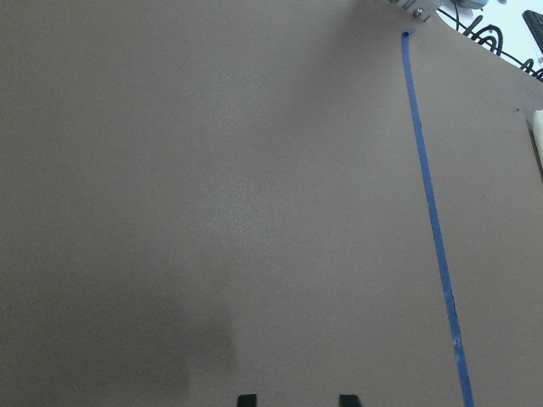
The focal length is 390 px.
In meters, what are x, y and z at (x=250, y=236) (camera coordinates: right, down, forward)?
(-0.012, 0.017, 0.221)

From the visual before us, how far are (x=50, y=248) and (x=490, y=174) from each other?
372 mm

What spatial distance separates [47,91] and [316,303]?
0.180 meters

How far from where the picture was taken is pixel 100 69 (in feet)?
0.691

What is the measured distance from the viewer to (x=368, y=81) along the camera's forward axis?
32.9 cm

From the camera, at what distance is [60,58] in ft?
0.661

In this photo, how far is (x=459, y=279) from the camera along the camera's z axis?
29.9 centimetres

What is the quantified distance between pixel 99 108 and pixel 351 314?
0.597 ft

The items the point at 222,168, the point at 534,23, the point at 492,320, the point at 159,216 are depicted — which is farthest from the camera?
the point at 534,23

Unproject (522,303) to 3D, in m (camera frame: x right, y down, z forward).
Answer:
(0.210, 0.082, 0.329)

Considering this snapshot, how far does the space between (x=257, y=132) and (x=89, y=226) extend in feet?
0.382

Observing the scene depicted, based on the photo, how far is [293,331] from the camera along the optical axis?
0.214 m

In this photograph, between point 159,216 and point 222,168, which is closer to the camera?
point 159,216

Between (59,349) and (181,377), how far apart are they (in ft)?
0.171

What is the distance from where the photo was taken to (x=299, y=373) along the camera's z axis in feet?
0.679

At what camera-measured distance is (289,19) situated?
0.305m

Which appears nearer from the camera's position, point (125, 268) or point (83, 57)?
point (125, 268)

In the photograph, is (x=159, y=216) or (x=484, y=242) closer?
(x=159, y=216)

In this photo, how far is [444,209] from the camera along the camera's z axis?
12.59 inches

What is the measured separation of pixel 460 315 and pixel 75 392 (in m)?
0.250

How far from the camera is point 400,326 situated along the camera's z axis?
254 mm

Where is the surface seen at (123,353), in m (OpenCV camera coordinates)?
(-0.064, 0.063, 0.170)

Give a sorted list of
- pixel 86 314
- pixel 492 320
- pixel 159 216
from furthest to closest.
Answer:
pixel 492 320 → pixel 159 216 → pixel 86 314
